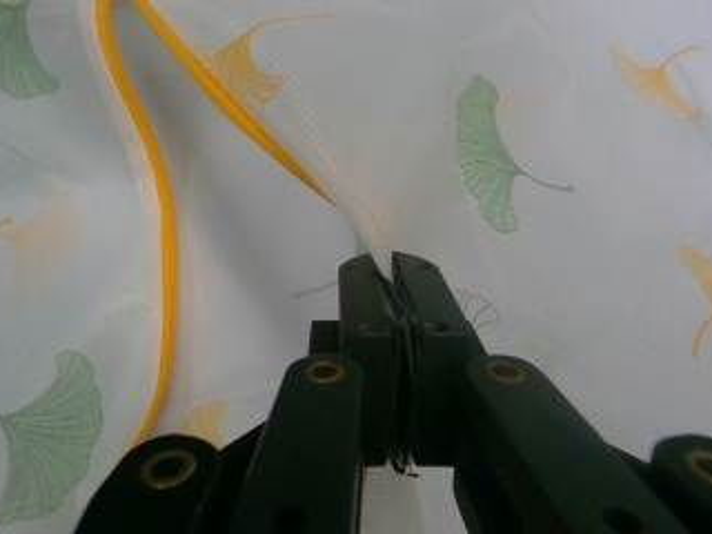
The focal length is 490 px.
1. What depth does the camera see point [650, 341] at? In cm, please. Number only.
19.6
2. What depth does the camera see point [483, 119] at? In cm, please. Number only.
23.0
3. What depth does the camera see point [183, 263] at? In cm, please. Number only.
19.8
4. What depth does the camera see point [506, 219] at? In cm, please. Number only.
21.3
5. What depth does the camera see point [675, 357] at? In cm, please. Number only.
19.4
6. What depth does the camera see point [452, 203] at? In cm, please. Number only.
21.5
